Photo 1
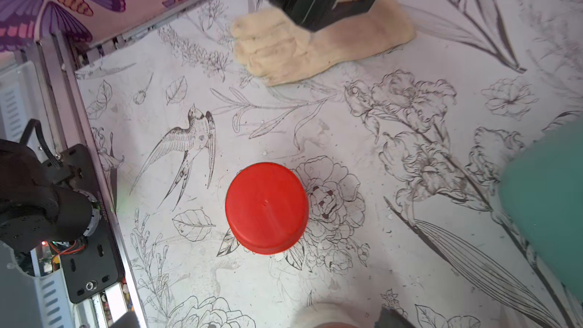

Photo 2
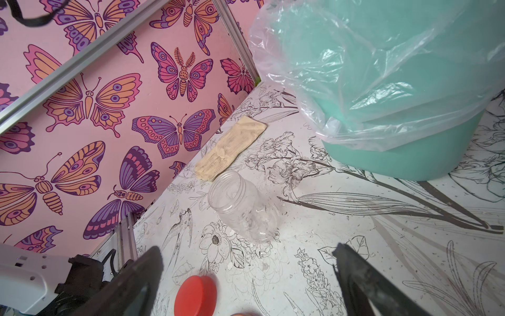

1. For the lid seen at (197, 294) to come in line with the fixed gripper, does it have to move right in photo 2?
Yes.
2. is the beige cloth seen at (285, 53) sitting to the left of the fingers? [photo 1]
No.
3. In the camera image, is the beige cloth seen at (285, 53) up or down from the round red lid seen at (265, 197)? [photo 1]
up
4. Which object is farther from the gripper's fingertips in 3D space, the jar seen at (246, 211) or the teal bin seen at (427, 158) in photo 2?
teal bin
